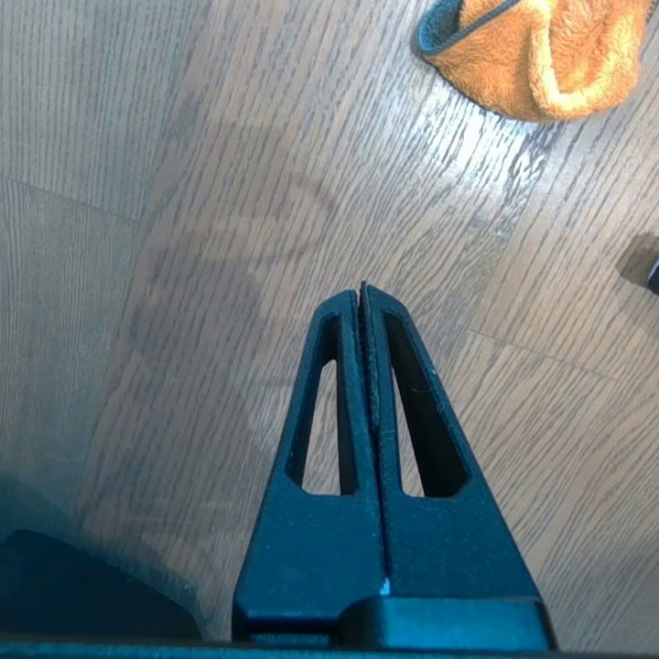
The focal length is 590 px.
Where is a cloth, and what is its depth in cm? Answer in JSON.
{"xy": [539, 56], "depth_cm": 32.8}
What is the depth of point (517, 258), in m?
0.42
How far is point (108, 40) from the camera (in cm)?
38.0
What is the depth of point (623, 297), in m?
0.42
